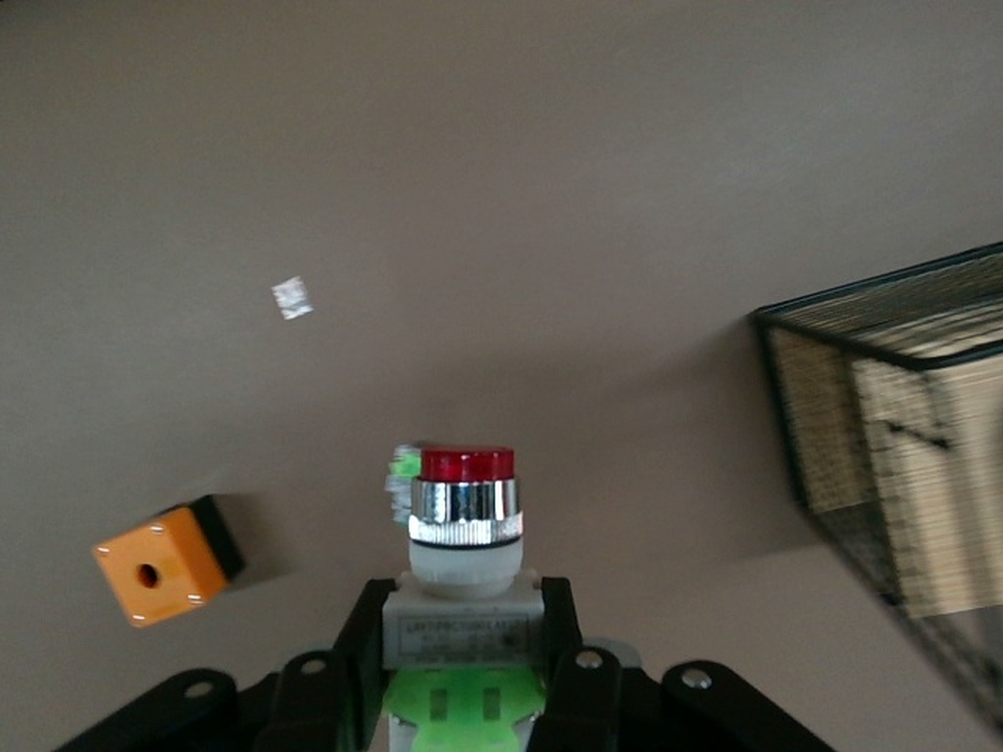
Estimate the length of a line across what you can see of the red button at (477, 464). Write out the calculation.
Actual size ≈ 2.3 cm
Opposite edges: (422, 464), (513, 464)
Size in the image = 513 − 422 = 91 px
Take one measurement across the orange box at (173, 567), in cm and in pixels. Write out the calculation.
Actual size ≈ 7.9 cm
Opposite edges: (151, 522), (194, 609)
Size in the image = √((194 − 151)² + (609 − 522)²) = 97 px
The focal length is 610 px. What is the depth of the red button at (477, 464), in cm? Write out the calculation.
Distance from the camera = focal length × actual size / size in the image = 610 × 2.3 / 91 = 15.4 cm
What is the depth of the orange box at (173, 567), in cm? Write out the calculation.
Distance from the camera = focal length × actual size / size in the image = 610 × 7.9 / 97 = 49.7 cm
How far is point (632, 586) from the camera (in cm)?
49.9
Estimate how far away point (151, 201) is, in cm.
49.5
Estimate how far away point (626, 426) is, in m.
0.475
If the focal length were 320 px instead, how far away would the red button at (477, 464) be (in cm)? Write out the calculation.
Distance from the camera = focal length × actual size / size in the image = 320 × 2.3 / 91 = 8.1 cm
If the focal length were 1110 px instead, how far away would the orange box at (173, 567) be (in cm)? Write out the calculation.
Distance from the camera = focal length × actual size / size in the image = 1110 × 7.9 / 97 = 90.4 cm
